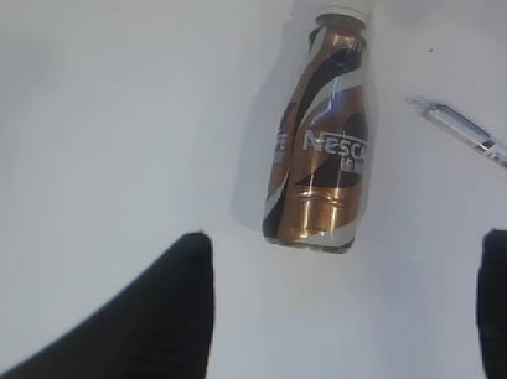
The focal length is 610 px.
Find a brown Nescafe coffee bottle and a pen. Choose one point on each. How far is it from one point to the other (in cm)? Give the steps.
Brown Nescafe coffee bottle: at (314, 202), depth ≈ 35.2 cm
Pen: at (454, 123), depth ≈ 42.0 cm
Offset in the image plane ≈ 10.4 cm
Depth offset = 42.0 − 35.2 = 6.8 cm
Straight-line distance = √(offset in the image plane² + depth offset²) = √(10.4² + 6.8²) = 12.4 cm
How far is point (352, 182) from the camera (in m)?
0.363
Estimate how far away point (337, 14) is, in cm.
38.6
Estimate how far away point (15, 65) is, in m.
0.395
